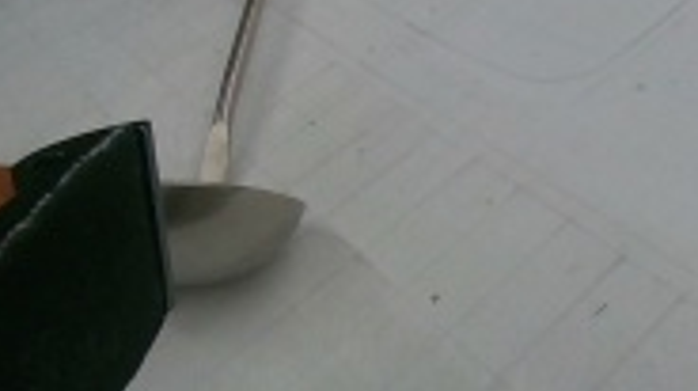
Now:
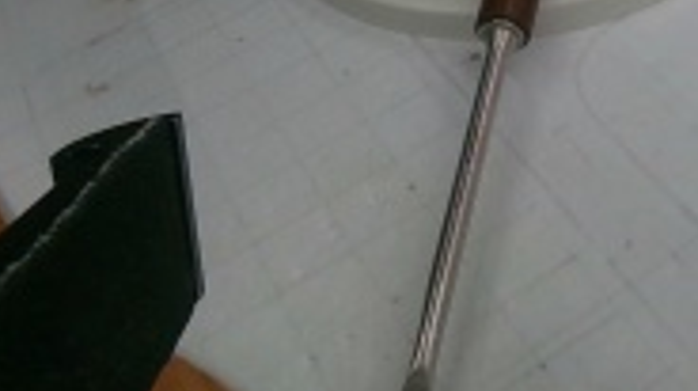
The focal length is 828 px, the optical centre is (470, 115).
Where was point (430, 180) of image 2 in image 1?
[231, 44]
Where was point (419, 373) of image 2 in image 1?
[219, 127]
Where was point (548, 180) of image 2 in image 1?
[315, 28]
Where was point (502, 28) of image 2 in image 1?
out of view
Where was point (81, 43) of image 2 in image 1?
out of view
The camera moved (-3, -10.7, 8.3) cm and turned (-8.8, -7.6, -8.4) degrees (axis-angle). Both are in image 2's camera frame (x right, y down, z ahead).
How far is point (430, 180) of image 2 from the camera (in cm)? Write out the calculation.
Same point in image 1: (231, 44)
Lens distortion: small
With the camera's turn undone = (231, 44) rotated by (8.8, 7.6, 8.4) degrees = (363, -109)
Disparity in y = -109 - 180 = -289 px
Pixels from centre = -109 - 115 = -224 px
Depth = (focal length · move down - pixels from centre · move ahead) / disparity = (828 · (-10.7) - (-224) · 8.3) / (-289) = (-8859.6 - (-1859.2)) / (-289) = -7000.4 / (-289) = 24.2 cm
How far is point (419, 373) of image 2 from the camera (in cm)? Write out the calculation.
Same point in image 1: (219, 127)
Lens distortion: small
With the camera's turn undone = (219, 127) rotated by (8.8, 7.6, 8.4) degrees = (343, -27)
Disparity in y = -27 - 373 = -400 px
Pixels from centre = -27 - 115 = -142 px
Depth = (focal length · move down - pixels from centre · move ahead) / disparity = (828 · (-10.7) - (-142) · 8.3) / (-400) = (-8859.6 - (-1178.6)) / (-400) = -7681 / (-400) = 19.2 cm
